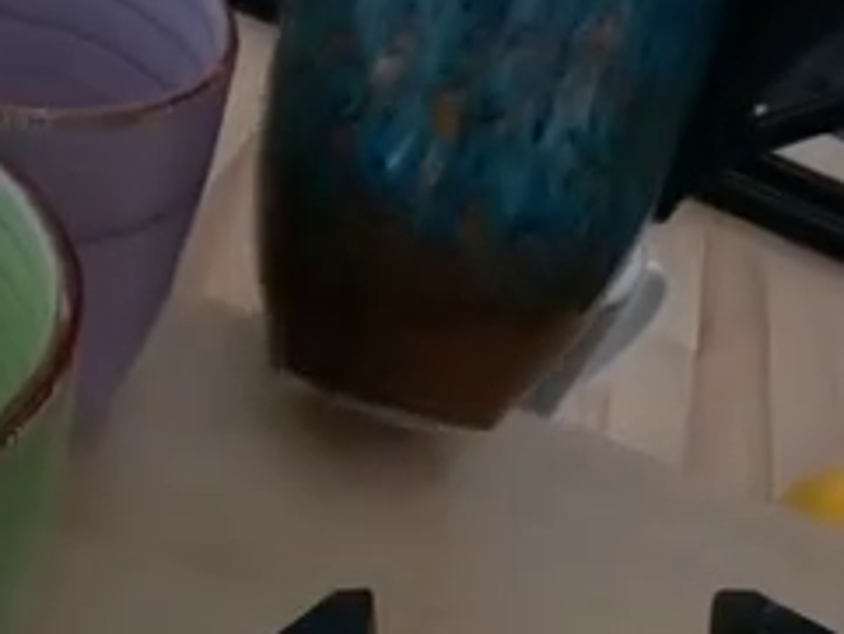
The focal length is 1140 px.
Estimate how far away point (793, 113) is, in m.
0.704
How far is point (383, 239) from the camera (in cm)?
23.4
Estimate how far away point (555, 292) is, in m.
0.245
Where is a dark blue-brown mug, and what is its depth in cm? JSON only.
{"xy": [467, 131], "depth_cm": 22.4}
